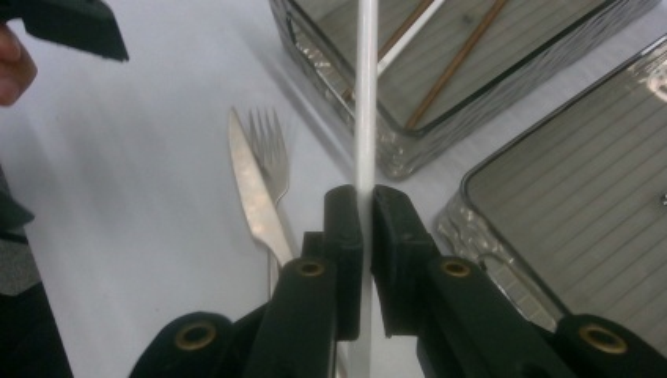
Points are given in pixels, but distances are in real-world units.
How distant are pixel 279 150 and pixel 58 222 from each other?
0.546 feet

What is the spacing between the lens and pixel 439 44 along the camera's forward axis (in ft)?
0.854

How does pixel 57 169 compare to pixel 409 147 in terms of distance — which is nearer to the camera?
pixel 409 147

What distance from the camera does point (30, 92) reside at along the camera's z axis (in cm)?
27.8

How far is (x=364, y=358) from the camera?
3.72 inches

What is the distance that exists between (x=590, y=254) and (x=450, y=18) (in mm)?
195

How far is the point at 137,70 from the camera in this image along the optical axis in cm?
27.7

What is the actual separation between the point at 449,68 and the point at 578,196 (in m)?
0.123

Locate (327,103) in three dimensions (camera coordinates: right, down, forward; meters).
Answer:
(-0.004, -0.063, 0.251)

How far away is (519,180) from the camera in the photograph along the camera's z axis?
0.226 m

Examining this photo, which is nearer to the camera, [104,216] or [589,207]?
[589,207]

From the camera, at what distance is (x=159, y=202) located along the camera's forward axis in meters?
0.242

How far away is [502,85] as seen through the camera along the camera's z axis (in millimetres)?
177

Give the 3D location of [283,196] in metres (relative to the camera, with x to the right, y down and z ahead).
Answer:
(-0.034, 0.005, 0.237)

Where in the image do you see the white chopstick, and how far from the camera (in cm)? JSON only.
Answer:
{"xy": [365, 118], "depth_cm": 8.4}

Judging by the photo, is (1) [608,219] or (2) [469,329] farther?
(1) [608,219]

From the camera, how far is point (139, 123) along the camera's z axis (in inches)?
10.31

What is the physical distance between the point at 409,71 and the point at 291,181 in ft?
0.396
